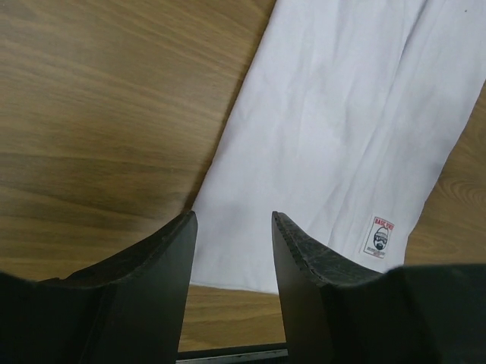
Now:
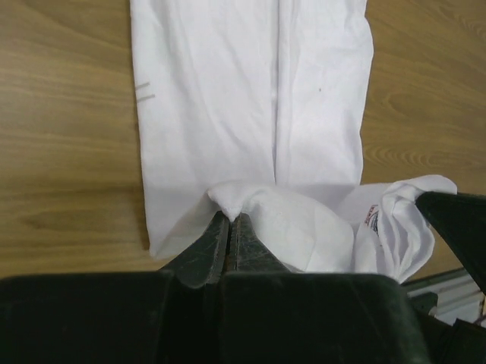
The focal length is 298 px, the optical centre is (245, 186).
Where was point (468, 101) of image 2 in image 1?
out of view
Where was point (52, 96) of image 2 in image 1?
[230, 75]
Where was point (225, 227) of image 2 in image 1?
on the gripper
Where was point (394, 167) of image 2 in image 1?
[475, 210]
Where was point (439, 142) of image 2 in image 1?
out of view
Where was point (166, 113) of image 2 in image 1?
[317, 114]
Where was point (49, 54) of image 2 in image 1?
[240, 33]
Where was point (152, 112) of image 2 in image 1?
[306, 110]
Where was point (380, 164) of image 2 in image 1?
[465, 205]
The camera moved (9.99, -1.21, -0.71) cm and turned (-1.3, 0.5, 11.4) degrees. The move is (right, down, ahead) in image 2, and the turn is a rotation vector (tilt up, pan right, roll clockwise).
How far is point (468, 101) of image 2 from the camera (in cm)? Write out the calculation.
In image 1: out of view, so can't triangulate
Depth ≈ 49.0 cm
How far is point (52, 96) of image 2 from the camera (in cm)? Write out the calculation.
In image 1: (230, 75)
Lens distortion: small
With the camera's turn undone = (230, 75) rotated by (1.3, -0.5, -11.4) degrees = (205, 73)
Disparity in x = 205 - 52 = 153 px
Pixels from centre = 205 - 245 = -40 px
Depth = (focal length · move right - pixels from centre · move ahead) / disparity = (298 · 9.99 - (-40) · (-0.71)) / 153 = (2977.02 - 28.4) / 153 = 2948.62 / 153 = 19.3 cm
